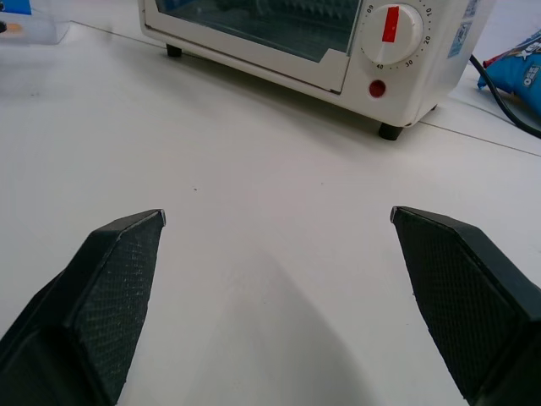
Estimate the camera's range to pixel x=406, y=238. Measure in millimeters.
95 mm.
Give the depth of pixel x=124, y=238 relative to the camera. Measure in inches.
3.0 in.
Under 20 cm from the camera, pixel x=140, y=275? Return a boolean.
True
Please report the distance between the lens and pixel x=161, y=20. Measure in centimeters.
35.2 cm.
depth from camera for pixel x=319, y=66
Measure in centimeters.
27.6 cm.
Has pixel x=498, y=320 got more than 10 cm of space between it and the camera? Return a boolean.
False
